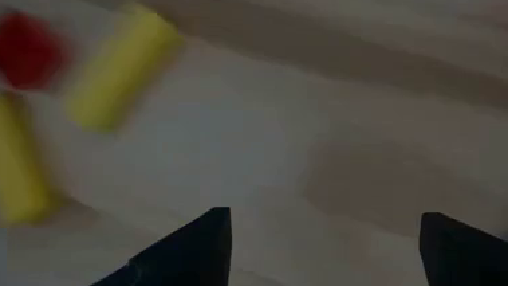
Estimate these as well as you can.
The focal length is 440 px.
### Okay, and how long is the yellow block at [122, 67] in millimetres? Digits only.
72

